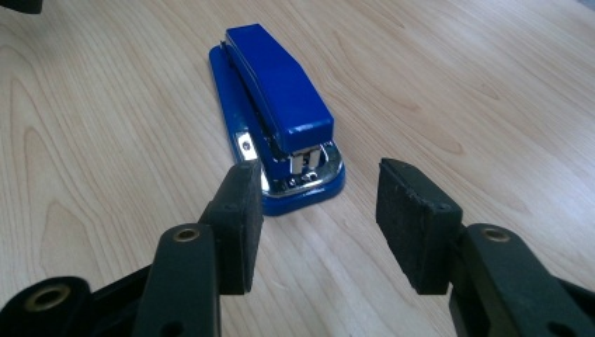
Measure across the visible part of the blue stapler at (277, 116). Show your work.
True size ≈ 11.3 cm
Opposite edges: (247, 26), (306, 204)
Size in the image = √((306 - 247)² + (204 - 26)²) = 188 px
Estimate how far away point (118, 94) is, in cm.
20.6
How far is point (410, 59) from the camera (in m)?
0.242
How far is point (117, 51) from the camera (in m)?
0.227
